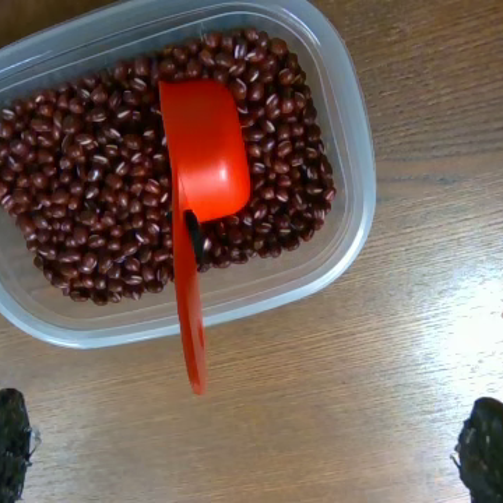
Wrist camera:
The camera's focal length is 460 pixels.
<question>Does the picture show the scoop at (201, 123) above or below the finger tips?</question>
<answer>Above.</answer>
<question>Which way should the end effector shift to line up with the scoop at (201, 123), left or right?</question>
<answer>Left.</answer>
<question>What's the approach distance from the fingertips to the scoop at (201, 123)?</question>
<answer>0.099 meters.</answer>
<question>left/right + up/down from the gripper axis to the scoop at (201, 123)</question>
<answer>Left 0.019 meters, up 0.044 meters.</answer>
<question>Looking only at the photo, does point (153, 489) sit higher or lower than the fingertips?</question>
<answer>Lower.</answer>
